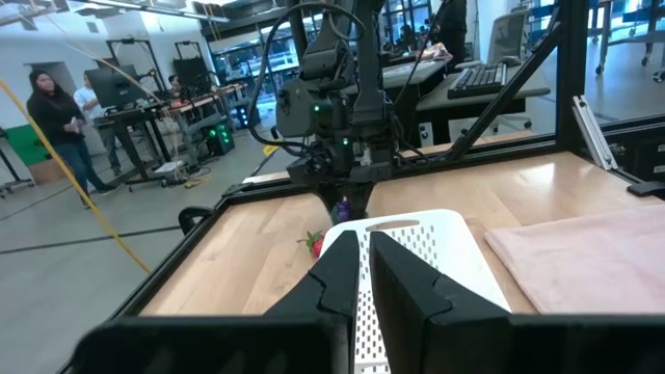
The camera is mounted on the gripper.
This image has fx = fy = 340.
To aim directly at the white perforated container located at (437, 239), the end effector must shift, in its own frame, down.
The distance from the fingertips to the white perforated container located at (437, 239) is 28.9 cm.
